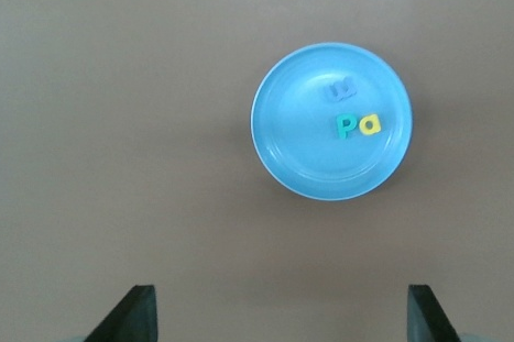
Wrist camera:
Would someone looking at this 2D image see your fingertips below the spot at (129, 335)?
Nope.

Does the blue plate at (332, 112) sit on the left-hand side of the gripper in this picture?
Nope.

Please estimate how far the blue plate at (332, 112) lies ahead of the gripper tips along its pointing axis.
0.381 m.

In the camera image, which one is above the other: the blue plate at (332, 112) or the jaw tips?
The blue plate at (332, 112).

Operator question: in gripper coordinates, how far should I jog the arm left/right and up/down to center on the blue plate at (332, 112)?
Right 0.038 m and up 0.055 m.

